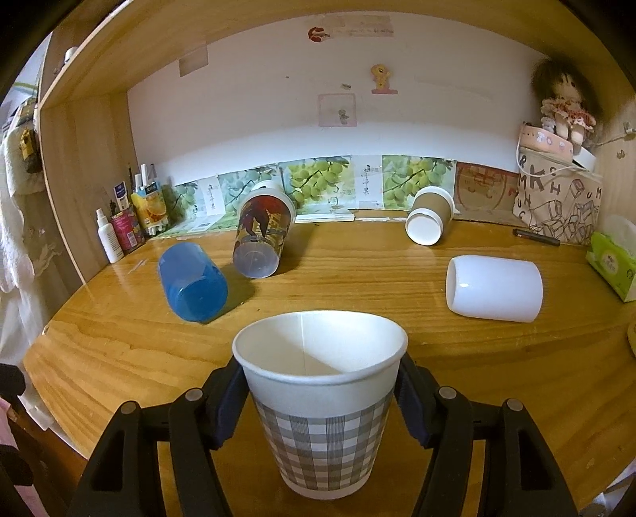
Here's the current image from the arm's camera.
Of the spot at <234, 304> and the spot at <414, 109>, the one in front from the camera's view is the spot at <234, 304>.
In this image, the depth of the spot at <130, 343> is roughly twenty-one centimetres.
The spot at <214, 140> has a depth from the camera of forty-four centimetres.
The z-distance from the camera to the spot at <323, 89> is thirty-six centimetres.
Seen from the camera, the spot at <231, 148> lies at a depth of forty-five centimetres.
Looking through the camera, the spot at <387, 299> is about twenty-four centimetres away.
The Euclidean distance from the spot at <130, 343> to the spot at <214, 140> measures forty-five centimetres.
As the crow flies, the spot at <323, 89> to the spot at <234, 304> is forty-one centimetres.
